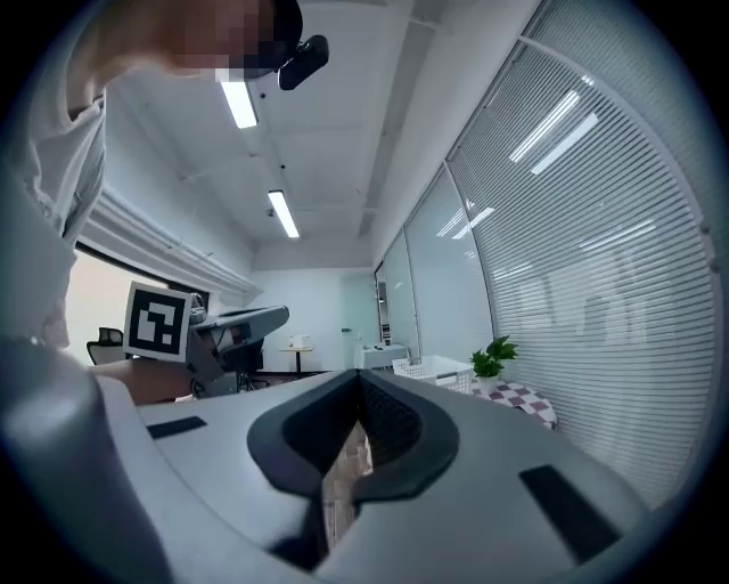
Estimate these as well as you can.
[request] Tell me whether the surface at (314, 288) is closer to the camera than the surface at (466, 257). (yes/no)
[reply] no
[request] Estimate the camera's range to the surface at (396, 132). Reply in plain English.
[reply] Around 1.91 m.
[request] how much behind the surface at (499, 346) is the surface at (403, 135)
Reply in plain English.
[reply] 1.14 m farther.
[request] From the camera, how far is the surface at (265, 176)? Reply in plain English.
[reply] Around 2.02 m.
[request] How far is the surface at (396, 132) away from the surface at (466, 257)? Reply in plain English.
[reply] ~2.10 m
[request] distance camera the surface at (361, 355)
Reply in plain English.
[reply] Looks like 2.32 m.
